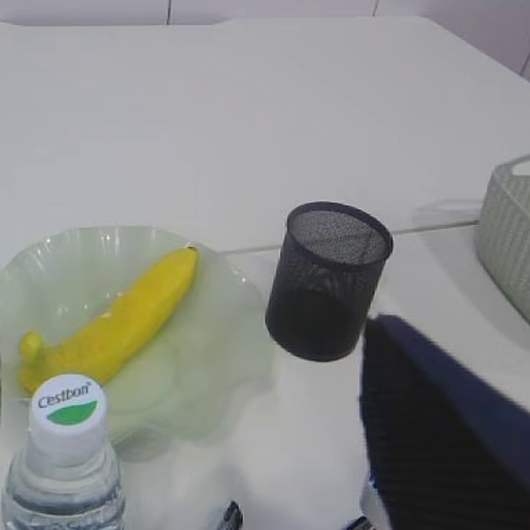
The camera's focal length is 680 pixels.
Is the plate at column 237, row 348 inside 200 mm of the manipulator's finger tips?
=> no
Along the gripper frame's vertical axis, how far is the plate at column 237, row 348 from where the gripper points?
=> down: 0.23 m
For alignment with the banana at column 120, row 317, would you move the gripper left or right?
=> left
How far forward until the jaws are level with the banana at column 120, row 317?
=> 0.35 m
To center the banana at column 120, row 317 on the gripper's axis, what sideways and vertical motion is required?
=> left: 0.04 m, then down: 0.21 m
